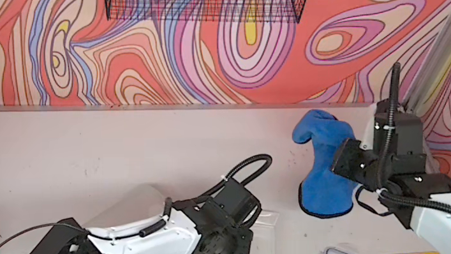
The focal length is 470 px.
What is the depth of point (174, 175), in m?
1.051
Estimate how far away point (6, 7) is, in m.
1.038
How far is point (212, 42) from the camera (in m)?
1.117
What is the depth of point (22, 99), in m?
1.243
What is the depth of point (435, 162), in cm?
117.0
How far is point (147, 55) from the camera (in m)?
1.147
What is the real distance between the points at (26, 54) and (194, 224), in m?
0.700
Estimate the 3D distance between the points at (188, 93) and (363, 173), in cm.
58.7
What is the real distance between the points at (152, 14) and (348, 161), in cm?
55.2
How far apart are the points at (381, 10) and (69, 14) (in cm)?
70.1
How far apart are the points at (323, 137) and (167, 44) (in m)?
0.450
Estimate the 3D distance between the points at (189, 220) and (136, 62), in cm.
59.6
